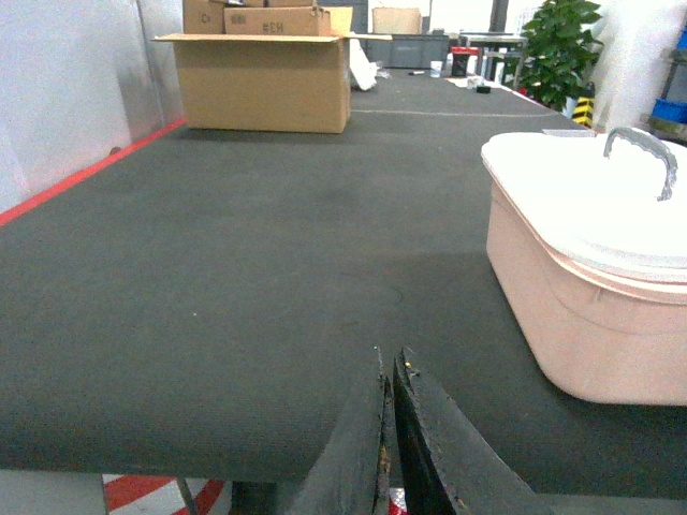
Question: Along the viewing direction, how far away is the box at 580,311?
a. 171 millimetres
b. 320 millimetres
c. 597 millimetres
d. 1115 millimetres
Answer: b.

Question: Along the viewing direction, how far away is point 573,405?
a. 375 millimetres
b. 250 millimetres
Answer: a.

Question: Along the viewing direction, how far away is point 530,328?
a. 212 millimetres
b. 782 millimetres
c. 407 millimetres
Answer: c.

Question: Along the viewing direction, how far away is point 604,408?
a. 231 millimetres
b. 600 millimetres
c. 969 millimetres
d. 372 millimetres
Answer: d.

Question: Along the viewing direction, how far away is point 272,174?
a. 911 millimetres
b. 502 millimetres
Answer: a.

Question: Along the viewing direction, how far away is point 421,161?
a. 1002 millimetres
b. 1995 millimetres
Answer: a.

